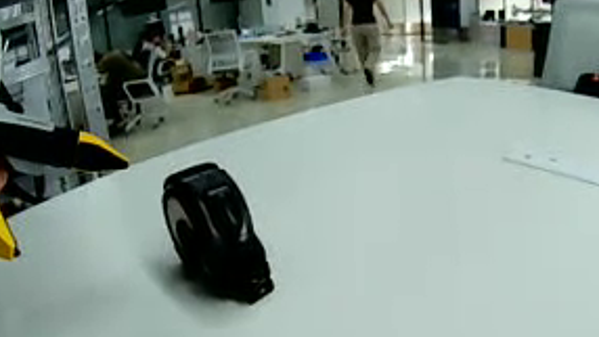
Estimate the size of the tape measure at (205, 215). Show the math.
Physical size: about 10.1 cm
Edges: (187, 167), (237, 296)
Size in the image = sqrt((237 - 187)^2 + (296 - 167)^2) = 138 px
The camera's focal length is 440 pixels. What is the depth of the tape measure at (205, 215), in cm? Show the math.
Distance = focal length * physical size / size in the image = 440 * 10.1 / 138 = 32.2 cm
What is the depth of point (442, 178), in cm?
48.1
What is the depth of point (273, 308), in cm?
29.4
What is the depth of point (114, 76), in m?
3.289
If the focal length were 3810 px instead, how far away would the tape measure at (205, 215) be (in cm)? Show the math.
Distance = focal length * physical size / size in the image = 3810 * 10.1 / 138 = 278.8 cm
